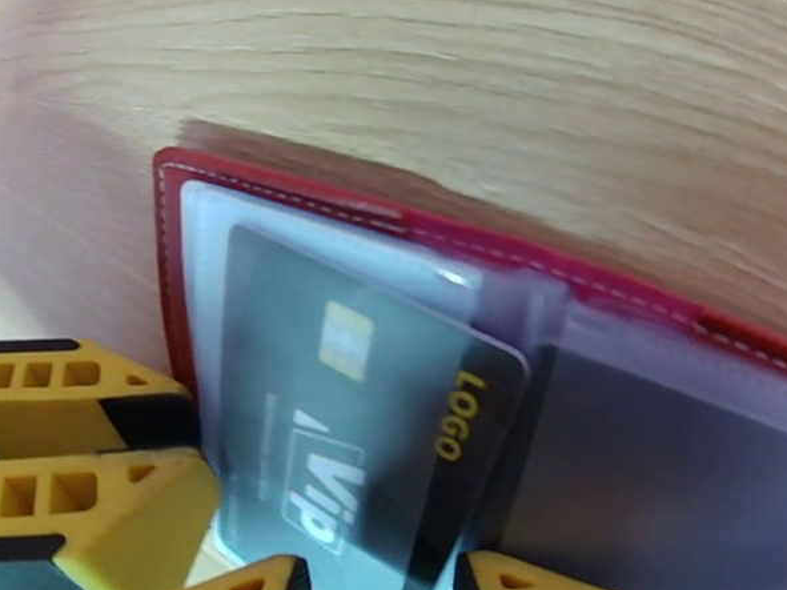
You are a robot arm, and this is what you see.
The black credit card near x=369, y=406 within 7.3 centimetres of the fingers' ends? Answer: yes
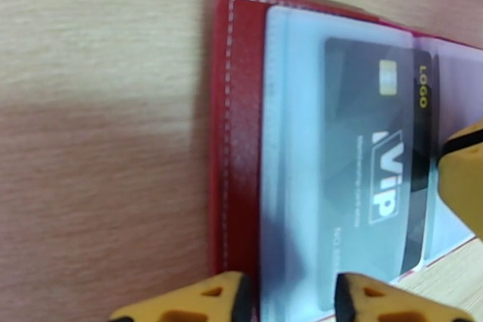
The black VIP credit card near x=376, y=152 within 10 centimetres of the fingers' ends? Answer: yes
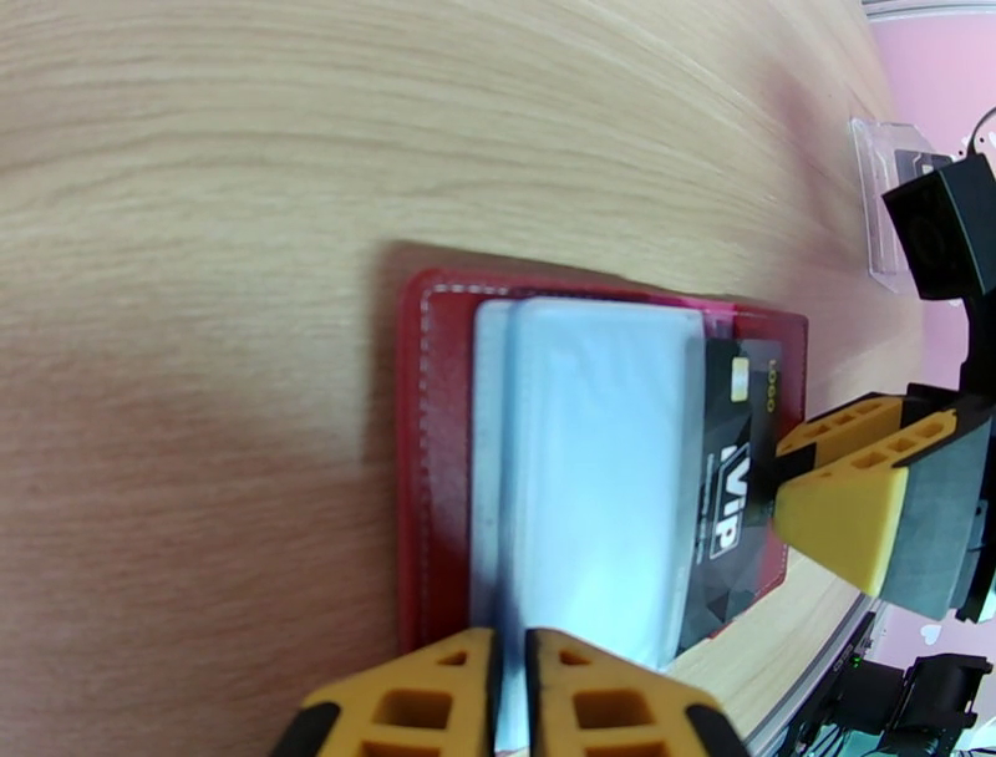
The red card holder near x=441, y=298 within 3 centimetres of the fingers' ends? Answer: no
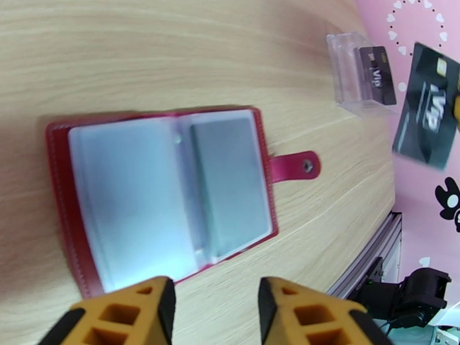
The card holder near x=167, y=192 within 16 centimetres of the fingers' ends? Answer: yes
